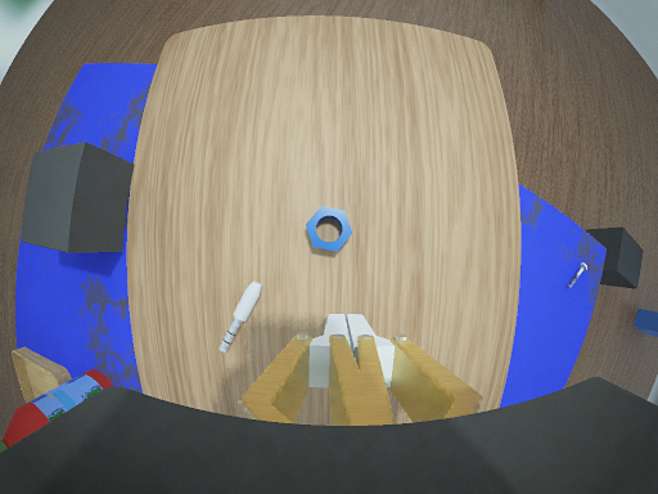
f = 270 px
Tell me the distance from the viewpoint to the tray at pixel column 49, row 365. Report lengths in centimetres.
16.0 centimetres
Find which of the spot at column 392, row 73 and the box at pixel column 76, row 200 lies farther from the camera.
The spot at column 392, row 73
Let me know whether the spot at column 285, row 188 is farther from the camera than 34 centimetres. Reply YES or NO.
NO
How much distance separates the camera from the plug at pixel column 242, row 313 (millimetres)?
168 millimetres
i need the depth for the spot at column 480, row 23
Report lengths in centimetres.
115.7 centimetres
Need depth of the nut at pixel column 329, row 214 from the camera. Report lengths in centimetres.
16.6 centimetres
